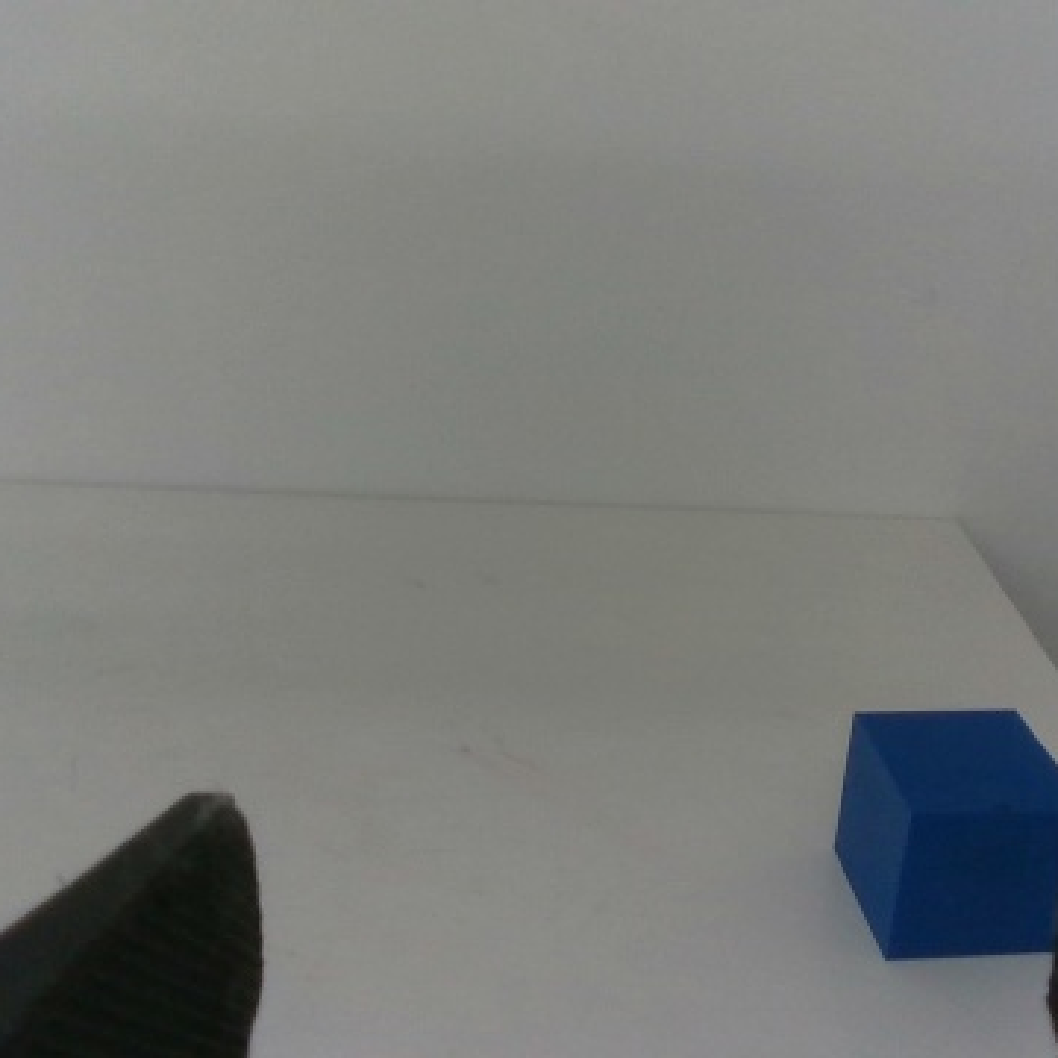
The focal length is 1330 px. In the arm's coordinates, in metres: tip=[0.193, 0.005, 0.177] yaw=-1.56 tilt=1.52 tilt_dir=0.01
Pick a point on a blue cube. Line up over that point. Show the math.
Blue cube: pixel (947, 833)
Going straight down, the gripper lands: below the picture
Error right in the picture ≈ 0.096 m
Error up in the picture ≈ 0.200 m
Picture right, in the arm's axes = (cos(yaw), sin(yaw)) = (cos(-1.56), sin(-1.56)) = (0.011, -1.000)
Picture up, in the arm's axes = (-sin(yaw), cos(yaw)) = (1.000, 0.011)
Move = error right × picture right + error up × picture up = 0.096 × (0.011, -1.000) + 0.200 × (1.000, 0.011) = (0.201, -0.094) m
Target = tip + move = (0.193, 0.005) + (0.201, -0.094) = (0.394, -0.089) m
Length of the move = √(0.201² + (-0.094)²) = 0.222 m
Lined up to begin with (within 0.02 m)? 0.222 ≥ 0.02, so no
